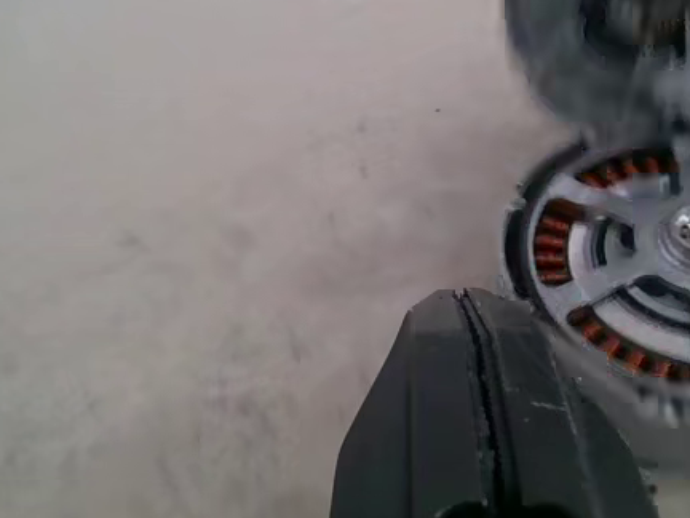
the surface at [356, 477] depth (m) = 0.064
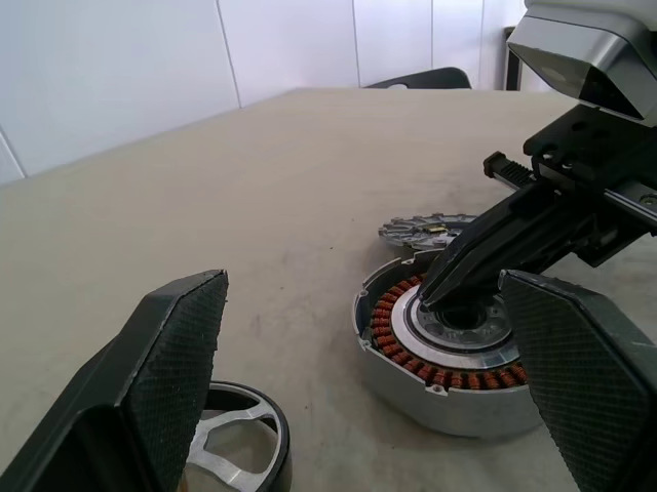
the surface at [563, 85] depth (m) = 0.148
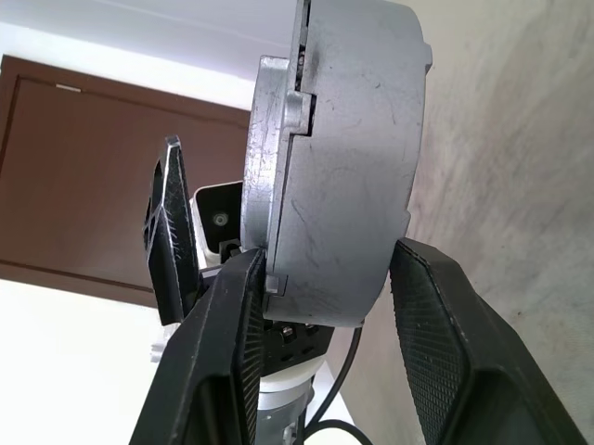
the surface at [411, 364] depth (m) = 0.081
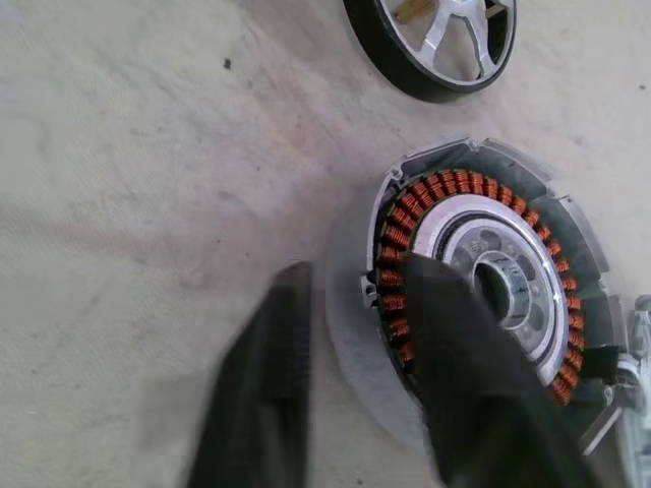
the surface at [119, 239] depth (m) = 0.098
